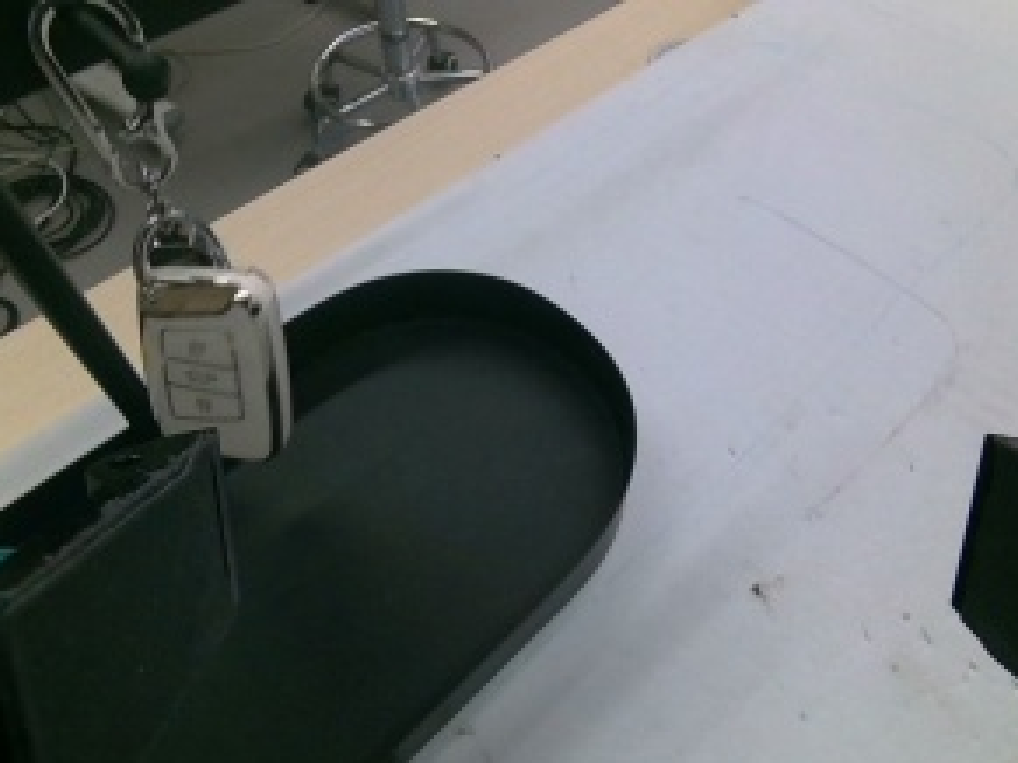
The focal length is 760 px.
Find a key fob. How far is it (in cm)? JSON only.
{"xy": [211, 309], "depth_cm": 20.1}
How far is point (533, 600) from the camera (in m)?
0.271
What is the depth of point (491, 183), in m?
0.395
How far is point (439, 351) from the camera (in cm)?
33.3
